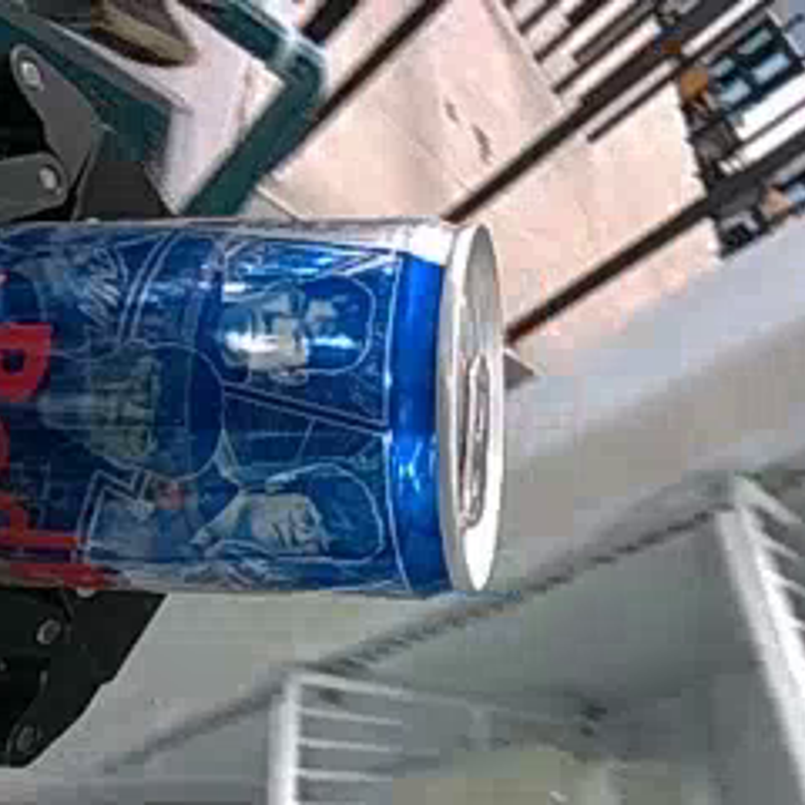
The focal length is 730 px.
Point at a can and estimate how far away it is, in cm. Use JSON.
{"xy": [186, 404], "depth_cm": 9.7}
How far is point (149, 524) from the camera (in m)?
0.102
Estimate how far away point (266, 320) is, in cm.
9.8
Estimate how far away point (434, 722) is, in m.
0.495
